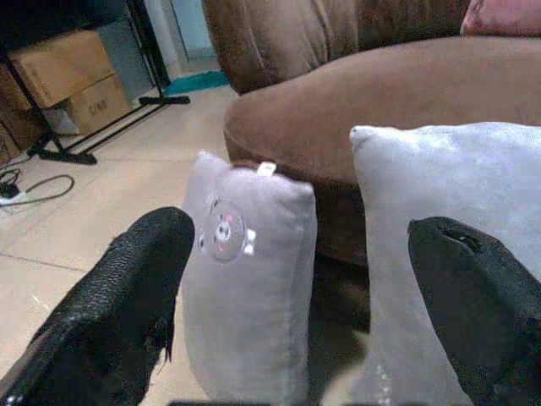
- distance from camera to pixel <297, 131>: 461 mm
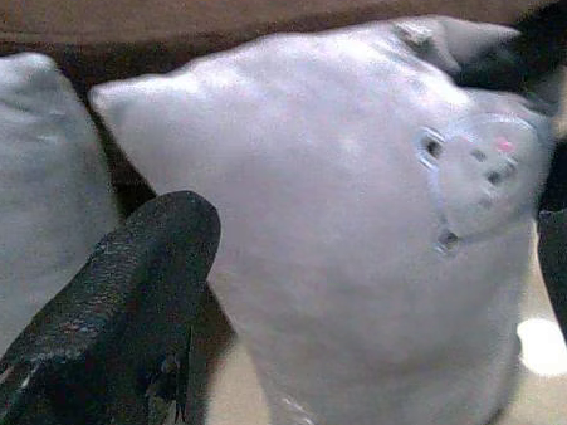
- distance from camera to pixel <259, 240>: 307 mm
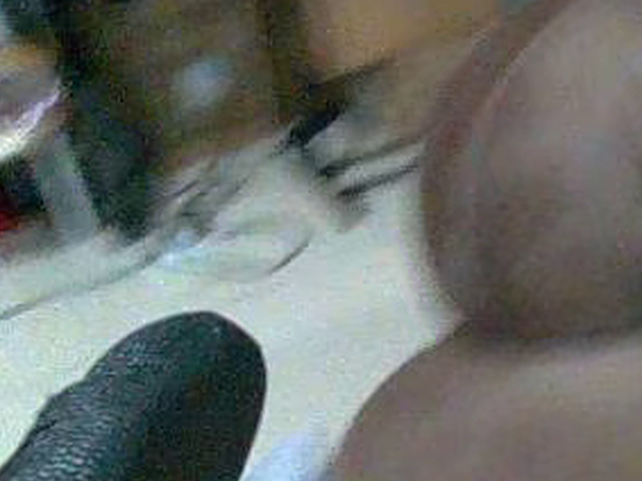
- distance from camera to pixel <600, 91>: 734 mm
